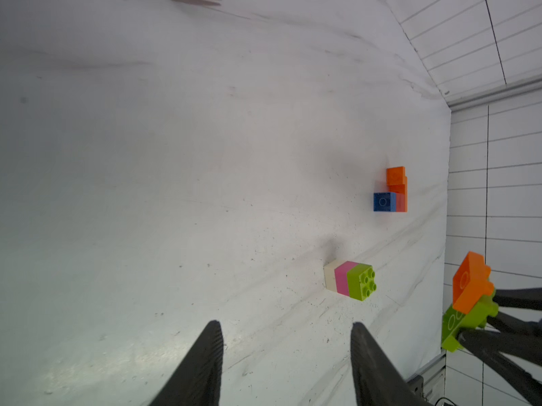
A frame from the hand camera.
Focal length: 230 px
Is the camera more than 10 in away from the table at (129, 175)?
no
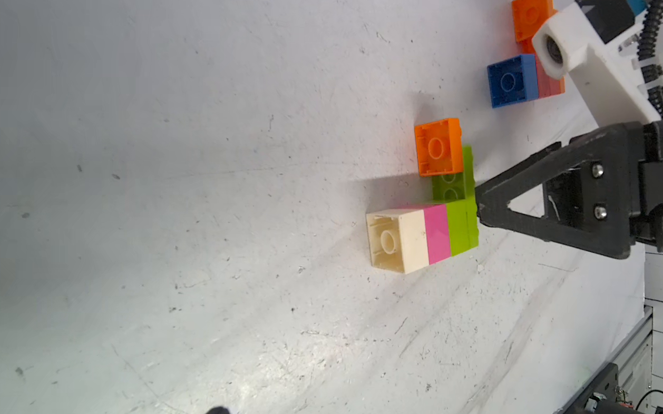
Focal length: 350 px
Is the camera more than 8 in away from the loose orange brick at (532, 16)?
yes
